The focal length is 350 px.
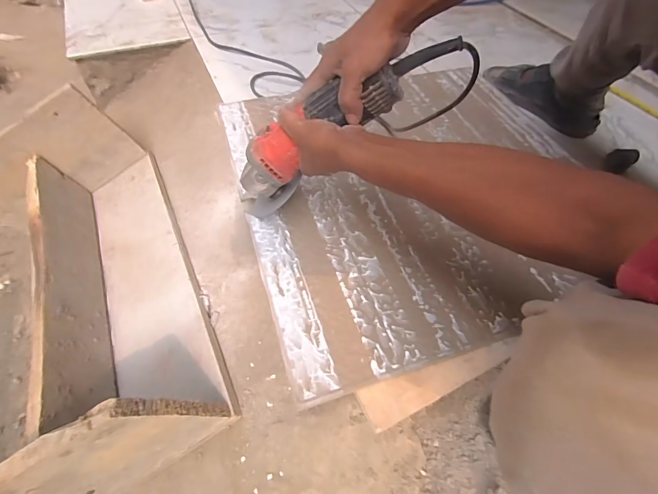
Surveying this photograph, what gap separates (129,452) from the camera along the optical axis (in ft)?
1.221

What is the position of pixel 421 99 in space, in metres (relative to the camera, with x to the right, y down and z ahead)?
(0.197, -0.314, 0.750)

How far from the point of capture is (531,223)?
26.1 cm

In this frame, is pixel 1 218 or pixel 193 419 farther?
pixel 1 218

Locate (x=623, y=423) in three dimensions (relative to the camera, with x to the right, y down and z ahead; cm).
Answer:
(10.9, 6.6, 13.0)

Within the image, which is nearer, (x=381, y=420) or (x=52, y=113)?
(x=381, y=420)

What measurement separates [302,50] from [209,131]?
362 millimetres

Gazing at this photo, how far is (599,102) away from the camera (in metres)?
0.693

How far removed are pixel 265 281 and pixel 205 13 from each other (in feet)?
3.208

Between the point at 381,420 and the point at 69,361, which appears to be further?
the point at 69,361

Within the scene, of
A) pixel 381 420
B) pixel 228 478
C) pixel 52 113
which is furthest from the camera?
pixel 52 113

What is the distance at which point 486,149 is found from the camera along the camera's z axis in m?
0.302

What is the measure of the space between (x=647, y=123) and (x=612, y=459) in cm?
93.0

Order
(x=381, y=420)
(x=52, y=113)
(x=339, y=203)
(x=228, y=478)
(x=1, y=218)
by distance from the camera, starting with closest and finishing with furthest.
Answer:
(x=381, y=420) → (x=228, y=478) → (x=339, y=203) → (x=52, y=113) → (x=1, y=218)

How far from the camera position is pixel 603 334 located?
0.482 ft

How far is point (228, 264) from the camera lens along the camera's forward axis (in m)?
0.576

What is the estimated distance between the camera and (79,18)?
0.984m

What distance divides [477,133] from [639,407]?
25.12 inches

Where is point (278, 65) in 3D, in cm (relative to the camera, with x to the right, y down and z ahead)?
(-12.3, -44.3, 86.0)

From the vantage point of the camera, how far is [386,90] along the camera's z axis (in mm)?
372

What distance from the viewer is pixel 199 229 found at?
634mm

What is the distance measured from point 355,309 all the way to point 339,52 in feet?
0.958

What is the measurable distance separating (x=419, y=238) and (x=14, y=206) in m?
0.789
